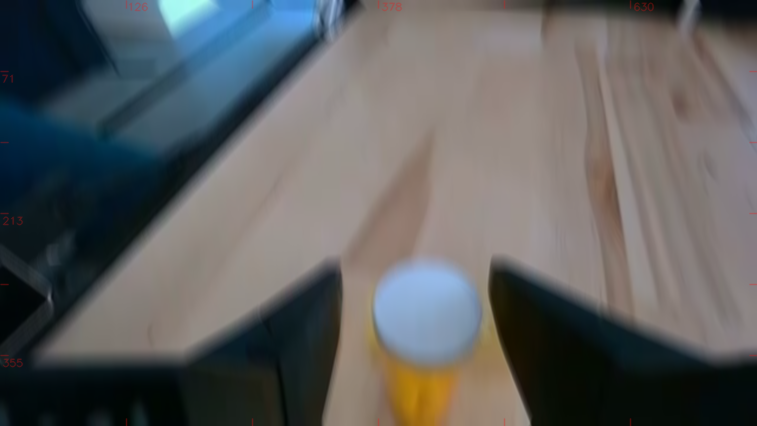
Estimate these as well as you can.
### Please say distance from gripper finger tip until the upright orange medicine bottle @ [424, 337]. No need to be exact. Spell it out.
Twenty-four millimetres

